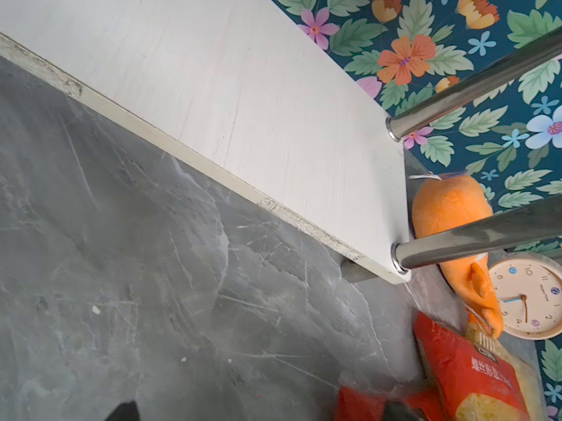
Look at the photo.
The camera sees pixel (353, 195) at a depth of 35.3 cm.
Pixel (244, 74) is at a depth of 29.8 cm.
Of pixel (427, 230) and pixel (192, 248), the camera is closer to pixel (192, 248).
